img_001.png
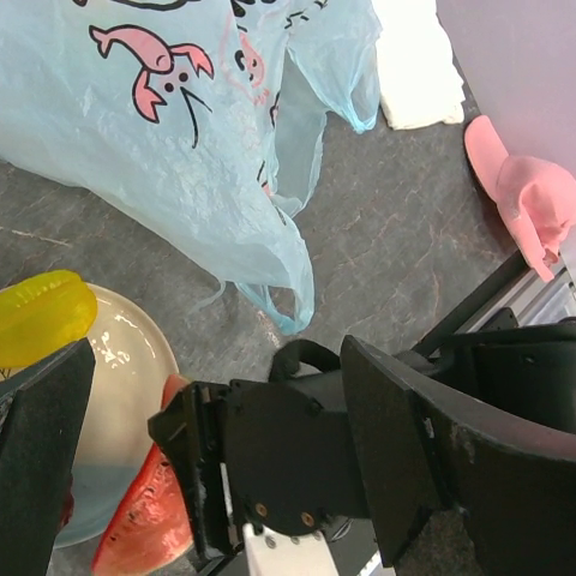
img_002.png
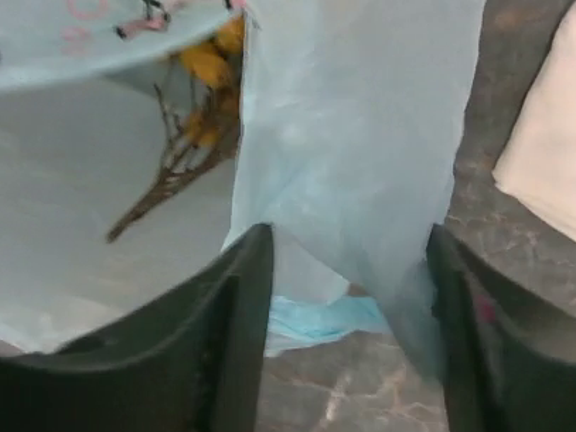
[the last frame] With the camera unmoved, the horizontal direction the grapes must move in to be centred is right.
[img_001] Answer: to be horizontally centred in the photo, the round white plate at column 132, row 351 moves right.
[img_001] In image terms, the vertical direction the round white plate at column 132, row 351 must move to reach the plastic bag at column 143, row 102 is up.
